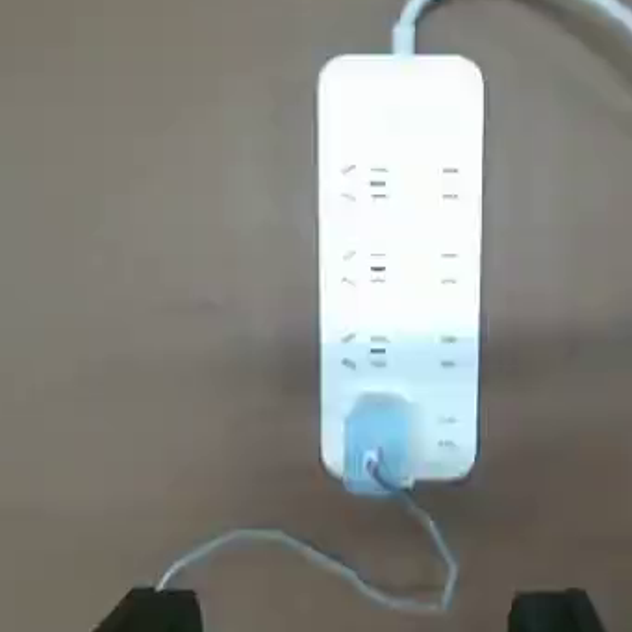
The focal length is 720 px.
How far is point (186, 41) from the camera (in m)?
0.362
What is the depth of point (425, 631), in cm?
41.3
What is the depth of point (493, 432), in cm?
39.5
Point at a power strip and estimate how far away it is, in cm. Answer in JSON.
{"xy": [397, 117], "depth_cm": 34.9}
